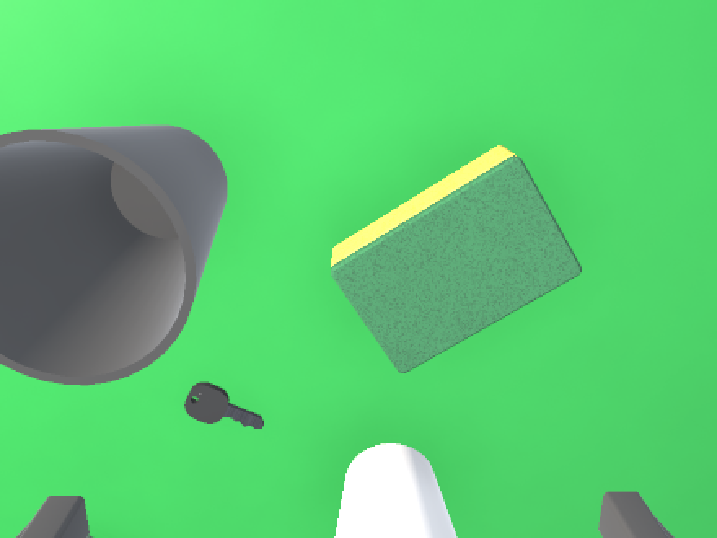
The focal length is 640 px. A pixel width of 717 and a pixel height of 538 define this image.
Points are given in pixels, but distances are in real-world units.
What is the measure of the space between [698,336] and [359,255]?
0.588 feet

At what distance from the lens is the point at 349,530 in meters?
0.28

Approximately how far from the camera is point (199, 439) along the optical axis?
33.3 centimetres

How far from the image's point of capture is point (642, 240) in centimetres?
29.9

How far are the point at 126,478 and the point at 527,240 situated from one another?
24.2 centimetres

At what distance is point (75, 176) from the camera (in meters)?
0.25

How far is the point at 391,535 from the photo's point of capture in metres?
0.26

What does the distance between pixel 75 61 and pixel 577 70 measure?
0.21 m

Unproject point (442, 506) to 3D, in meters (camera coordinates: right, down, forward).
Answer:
(0.039, 0.111, 0.299)

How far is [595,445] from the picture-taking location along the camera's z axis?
336mm

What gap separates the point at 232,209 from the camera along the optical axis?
29.3 centimetres

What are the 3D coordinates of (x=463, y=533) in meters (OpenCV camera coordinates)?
(0.058, 0.147, 0.355)

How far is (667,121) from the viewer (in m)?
0.28
